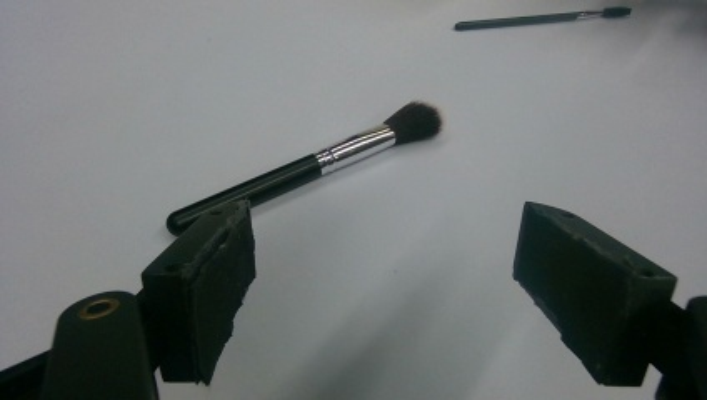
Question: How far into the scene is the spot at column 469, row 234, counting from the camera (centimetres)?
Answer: It's roughly 17.5 cm from the lens.

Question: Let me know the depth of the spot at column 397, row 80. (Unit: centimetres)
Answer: Its depth is about 23.9 cm.

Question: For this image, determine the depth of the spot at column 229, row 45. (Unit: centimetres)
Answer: Somewhere near 24.8 cm.

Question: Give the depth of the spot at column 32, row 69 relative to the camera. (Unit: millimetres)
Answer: 220 mm, roughly.

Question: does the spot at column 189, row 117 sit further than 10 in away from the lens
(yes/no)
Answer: no

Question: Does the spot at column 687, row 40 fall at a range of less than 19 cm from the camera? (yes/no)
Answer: no

